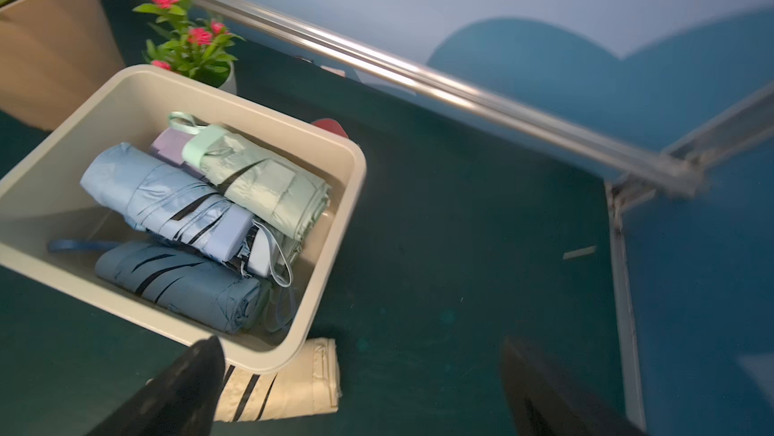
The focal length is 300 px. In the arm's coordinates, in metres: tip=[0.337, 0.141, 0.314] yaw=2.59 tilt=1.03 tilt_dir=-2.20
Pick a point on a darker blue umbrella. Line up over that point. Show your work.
Darker blue umbrella: at (180, 281)
Where the gripper would land: (324, 387)
Offset right in the image ≈ -0.152 m
Offset up in the image ≈ 0.081 m
Image right, in the arm's axes = (cos(yaw), sin(yaw)) = (cos(2.59), sin(2.59)) = (-0.852, 0.524)
Image up, in the arm's axes = (-sin(yaw), cos(yaw)) = (-0.524, -0.852)
Move = offset right · image right + offset up · image up = -0.152 · (-0.852, 0.524) + 0.081 · (-0.524, -0.852) = (0.087, -0.149) m
Target = tip + move = (0.337, 0.141) + (0.087, -0.149) = (0.424, -0.008) m
Length of the move = √(0.087² + (-0.149)²) = 0.173 m
Lined up before moving (within 0.02 m)? 0.173 ≥ 0.02, so no
